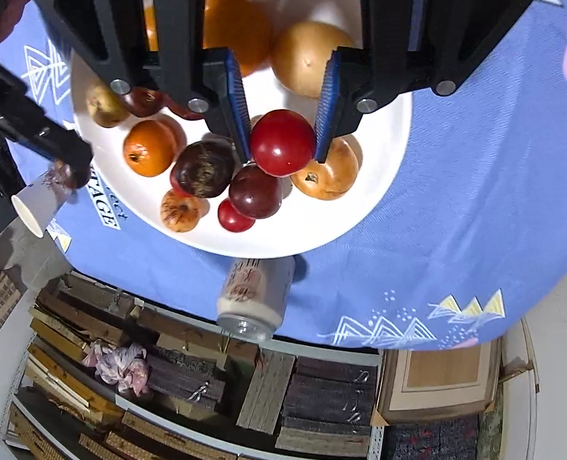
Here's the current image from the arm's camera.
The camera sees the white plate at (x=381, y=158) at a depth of 146 mm.
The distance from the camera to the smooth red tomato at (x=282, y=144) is 104 mm.
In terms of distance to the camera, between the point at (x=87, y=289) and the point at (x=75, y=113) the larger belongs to the point at (x=87, y=289).
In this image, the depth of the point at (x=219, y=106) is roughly 79 mm.
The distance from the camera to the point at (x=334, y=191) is 153 mm.
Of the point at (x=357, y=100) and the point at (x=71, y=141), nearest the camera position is the point at (x=357, y=100).
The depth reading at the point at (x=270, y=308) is 219 mm.
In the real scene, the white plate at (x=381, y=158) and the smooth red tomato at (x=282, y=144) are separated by 74 mm, point to point.
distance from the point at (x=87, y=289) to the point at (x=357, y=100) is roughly 1529 mm
